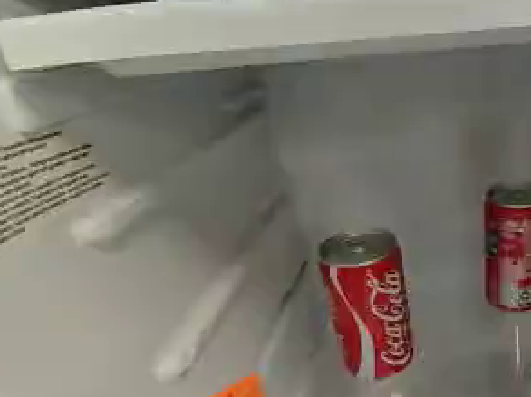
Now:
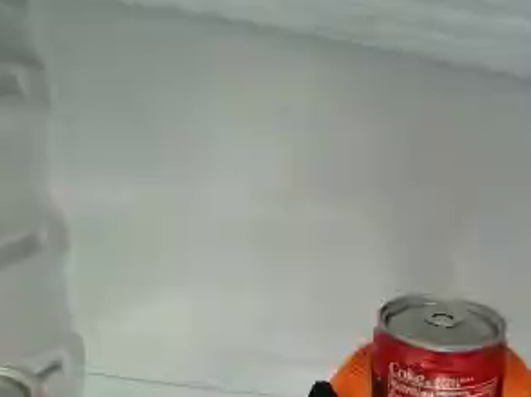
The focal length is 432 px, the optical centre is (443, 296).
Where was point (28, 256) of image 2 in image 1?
[283, 208]
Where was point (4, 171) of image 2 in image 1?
[266, 161]
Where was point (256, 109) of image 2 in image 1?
[384, 83]
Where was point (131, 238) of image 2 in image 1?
[328, 184]
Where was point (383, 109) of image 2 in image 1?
[459, 60]
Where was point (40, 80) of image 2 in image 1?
[263, 103]
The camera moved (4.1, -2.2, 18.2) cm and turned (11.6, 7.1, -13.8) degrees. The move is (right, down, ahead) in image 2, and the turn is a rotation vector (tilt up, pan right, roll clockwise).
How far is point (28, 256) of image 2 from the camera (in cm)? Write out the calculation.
Match in image 1: (283, 208)
Lens distortion: too large to triangulate
Depth ≈ 24.5 cm
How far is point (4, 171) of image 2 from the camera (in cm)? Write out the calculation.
Match in image 1: (266, 161)
Lens distortion: too large to triangulate
Depth ≈ 22.2 cm
